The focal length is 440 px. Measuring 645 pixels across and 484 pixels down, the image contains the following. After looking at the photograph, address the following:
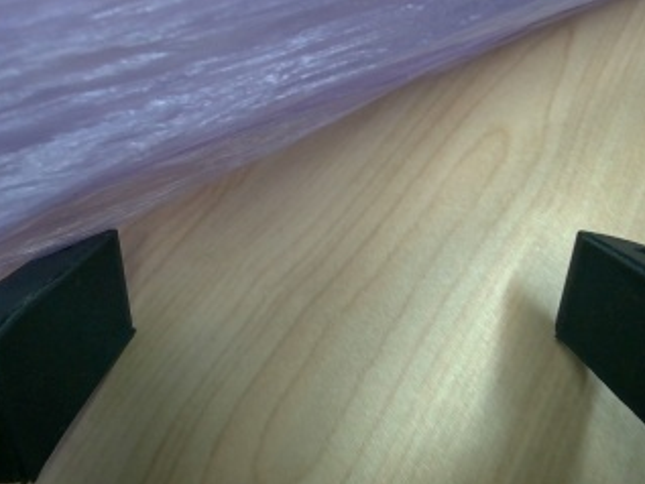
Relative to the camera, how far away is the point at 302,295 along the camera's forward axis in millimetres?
100

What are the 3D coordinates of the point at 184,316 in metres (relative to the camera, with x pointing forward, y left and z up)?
(0.097, 0.031, -0.017)

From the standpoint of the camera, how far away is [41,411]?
0.06 meters

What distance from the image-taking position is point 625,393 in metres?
0.07

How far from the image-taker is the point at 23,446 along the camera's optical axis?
58 mm

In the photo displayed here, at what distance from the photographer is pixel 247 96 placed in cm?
10.5

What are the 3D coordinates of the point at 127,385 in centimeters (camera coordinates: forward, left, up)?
(9.1, 4.1, -3.0)

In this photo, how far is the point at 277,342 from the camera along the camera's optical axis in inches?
3.78

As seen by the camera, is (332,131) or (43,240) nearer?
(43,240)

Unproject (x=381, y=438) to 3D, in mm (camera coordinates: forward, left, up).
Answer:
(90, -12, -40)

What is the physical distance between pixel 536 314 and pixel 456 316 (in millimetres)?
18

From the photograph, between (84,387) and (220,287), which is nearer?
(84,387)

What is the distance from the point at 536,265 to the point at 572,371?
0.081 ft

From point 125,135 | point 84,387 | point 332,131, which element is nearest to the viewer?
point 84,387

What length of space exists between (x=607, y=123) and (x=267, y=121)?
0.09 meters

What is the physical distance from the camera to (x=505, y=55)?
133mm

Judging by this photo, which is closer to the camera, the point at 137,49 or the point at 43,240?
the point at 43,240

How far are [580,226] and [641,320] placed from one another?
0.05m

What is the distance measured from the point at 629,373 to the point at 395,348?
4.2 cm

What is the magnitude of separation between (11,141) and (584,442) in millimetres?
138

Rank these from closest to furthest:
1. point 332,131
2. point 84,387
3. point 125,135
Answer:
point 84,387 < point 125,135 < point 332,131

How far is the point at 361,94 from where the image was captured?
0.12m

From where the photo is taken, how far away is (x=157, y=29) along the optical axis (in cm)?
11.3
